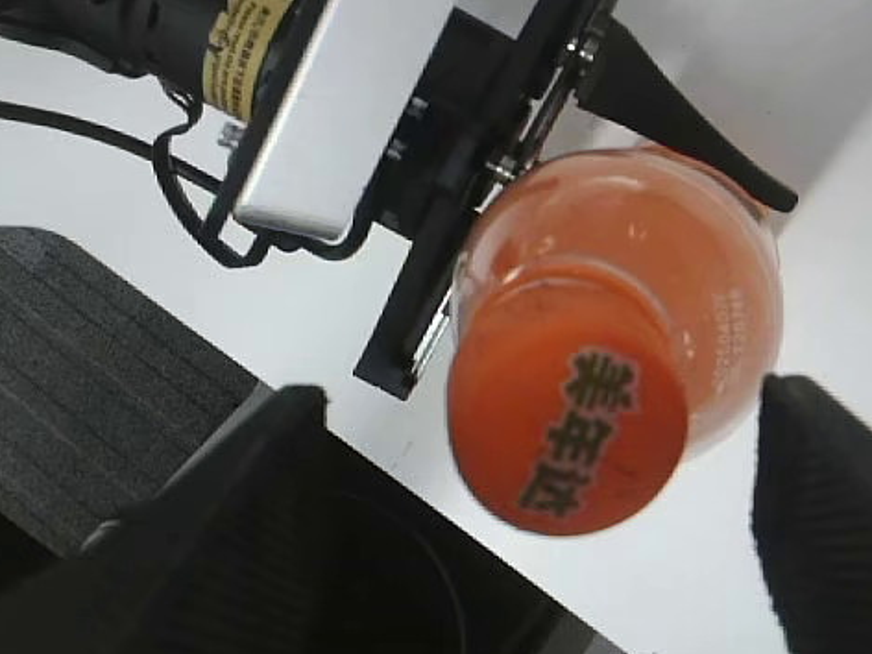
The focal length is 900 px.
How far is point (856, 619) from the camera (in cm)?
8.8
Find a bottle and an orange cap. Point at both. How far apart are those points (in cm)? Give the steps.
Bottle: at (619, 298), depth ≈ 11.3 cm
Orange cap: at (568, 394), depth ≈ 10.8 cm
Difference in the image plane ≈ 1.3 cm
Depth difference = 11.3 - 10.8 = 0.5 cm
Straight-line distance = √(difference in the image plane² + depth difference²) = √(1.3² + 0.5²) = 1.4 cm
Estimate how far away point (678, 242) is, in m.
0.145
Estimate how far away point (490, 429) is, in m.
0.111
